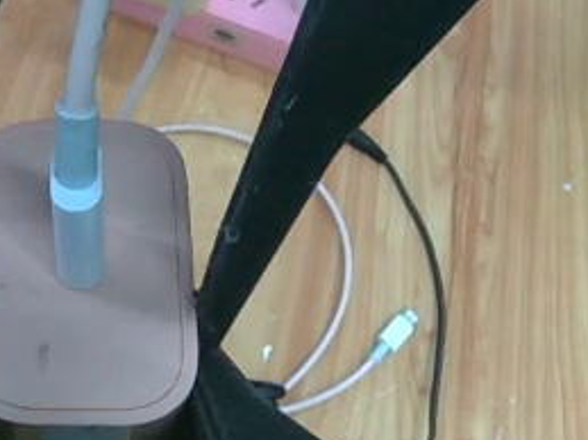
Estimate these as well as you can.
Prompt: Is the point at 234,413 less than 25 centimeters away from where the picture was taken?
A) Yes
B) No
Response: A

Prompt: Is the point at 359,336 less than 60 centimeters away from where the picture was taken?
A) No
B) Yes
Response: B

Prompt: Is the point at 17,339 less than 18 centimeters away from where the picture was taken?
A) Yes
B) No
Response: A

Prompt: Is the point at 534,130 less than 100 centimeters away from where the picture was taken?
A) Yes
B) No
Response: A

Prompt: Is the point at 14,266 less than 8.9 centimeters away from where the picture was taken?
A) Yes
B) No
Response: B

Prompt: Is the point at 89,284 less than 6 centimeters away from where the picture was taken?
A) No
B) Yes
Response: A

